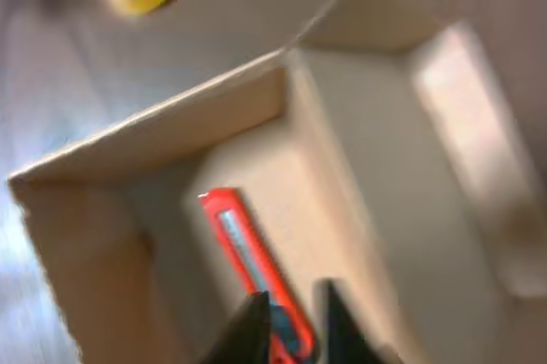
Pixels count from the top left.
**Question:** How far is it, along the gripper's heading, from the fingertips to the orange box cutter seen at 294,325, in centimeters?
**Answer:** 11.0

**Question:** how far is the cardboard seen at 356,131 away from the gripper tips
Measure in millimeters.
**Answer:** 105

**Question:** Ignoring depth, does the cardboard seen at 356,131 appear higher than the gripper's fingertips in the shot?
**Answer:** yes

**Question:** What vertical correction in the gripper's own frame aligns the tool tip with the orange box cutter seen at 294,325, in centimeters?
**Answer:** down 11.7

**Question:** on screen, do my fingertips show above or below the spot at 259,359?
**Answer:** above

